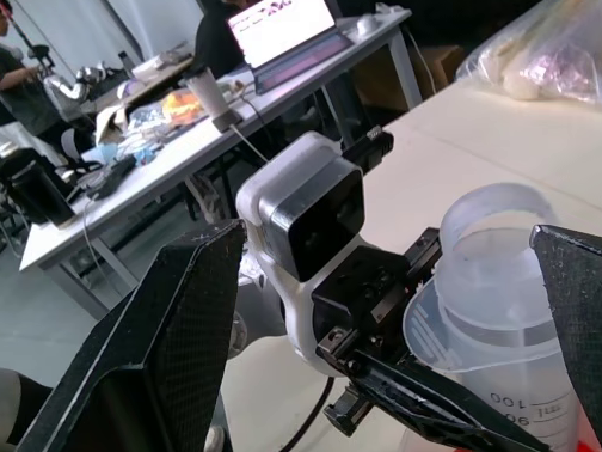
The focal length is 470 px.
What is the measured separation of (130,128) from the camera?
1.670 meters

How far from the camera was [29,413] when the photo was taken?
1.046ft

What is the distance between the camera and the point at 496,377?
13.7 centimetres

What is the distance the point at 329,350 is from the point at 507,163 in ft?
1.405

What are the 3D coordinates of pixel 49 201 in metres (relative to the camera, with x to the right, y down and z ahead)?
(-0.704, -0.070, 1.337)

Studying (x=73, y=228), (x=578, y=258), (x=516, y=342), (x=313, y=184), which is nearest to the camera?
(x=578, y=258)

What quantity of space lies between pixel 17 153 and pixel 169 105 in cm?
50.8

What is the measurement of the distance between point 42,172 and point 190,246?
1.432 m

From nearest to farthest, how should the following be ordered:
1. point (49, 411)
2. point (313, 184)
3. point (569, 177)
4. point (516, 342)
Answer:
1. point (49, 411)
2. point (516, 342)
3. point (313, 184)
4. point (569, 177)

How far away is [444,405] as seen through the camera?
147 millimetres

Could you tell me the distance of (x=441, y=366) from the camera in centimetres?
14.8

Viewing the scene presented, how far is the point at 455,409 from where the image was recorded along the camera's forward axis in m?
0.143

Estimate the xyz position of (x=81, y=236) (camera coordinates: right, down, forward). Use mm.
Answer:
(-580, 26, 1266)

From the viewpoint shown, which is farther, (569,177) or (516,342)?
(569,177)

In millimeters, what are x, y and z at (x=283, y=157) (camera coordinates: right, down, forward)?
(-7, -29, 200)

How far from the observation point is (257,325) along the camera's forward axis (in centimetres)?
28.4

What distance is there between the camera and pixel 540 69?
56.7cm

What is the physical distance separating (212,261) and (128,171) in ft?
4.874

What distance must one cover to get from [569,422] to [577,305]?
89 millimetres

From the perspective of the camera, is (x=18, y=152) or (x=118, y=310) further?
(x=18, y=152)

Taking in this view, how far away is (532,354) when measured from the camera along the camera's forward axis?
0.127 metres

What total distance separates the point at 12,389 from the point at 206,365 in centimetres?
31.2

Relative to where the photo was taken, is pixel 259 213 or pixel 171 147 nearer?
pixel 259 213
